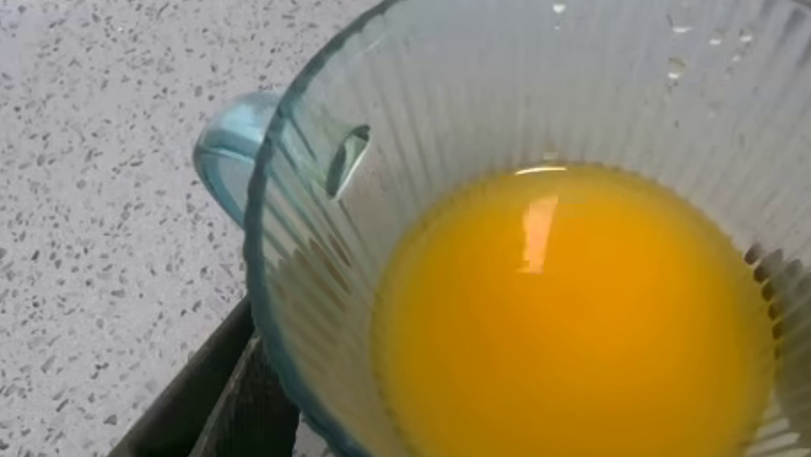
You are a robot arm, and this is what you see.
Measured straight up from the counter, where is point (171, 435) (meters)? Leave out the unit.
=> 0.086
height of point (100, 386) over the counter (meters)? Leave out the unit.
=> 0.000
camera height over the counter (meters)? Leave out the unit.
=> 0.162
